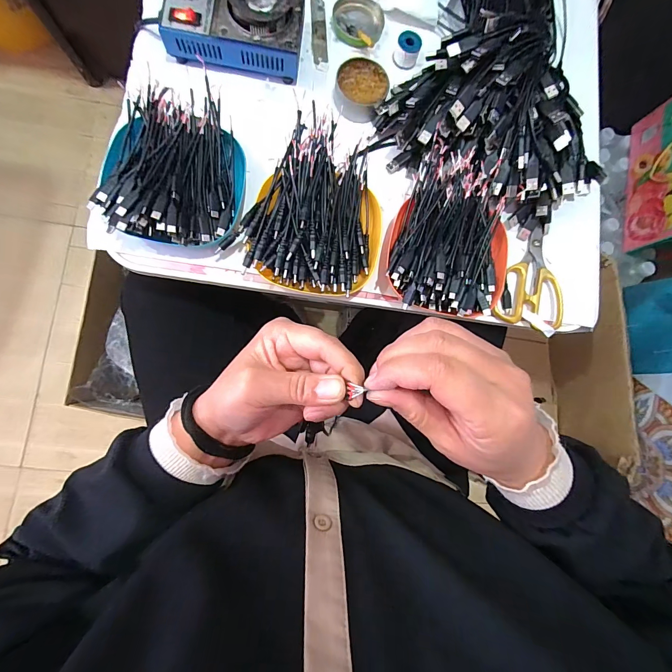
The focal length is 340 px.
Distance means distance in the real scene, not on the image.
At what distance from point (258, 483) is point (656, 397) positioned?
677mm

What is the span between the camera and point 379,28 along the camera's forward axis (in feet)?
1.443

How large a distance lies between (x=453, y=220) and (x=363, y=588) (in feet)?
1.115

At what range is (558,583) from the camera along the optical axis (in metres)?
0.210

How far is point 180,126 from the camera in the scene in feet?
1.150

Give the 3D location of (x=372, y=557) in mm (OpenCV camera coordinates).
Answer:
(23, 140, 214)

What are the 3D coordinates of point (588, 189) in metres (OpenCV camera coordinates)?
(0.329, -0.190, 0.441)

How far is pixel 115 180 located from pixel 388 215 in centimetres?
29.2

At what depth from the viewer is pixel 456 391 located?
0.166 m

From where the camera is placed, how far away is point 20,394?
809 millimetres

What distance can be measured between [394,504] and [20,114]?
1.273m

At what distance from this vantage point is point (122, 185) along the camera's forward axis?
1.075 feet

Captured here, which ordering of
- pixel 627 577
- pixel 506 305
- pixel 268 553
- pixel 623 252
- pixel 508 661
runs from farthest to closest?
pixel 623 252 > pixel 506 305 > pixel 627 577 > pixel 268 553 > pixel 508 661

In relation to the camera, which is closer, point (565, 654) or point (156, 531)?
point (565, 654)

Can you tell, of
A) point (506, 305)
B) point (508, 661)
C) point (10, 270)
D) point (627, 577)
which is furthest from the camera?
point (10, 270)

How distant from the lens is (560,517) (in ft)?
0.793

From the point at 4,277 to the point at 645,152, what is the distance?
1.537 metres

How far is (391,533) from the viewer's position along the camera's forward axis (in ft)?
0.757

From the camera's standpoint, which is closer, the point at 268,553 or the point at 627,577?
the point at 268,553

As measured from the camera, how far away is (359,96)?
1.369 ft

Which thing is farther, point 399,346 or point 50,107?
point 50,107

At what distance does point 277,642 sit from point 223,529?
7.2cm

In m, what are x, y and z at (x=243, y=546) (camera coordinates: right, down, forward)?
(-0.058, 0.130, 0.209)
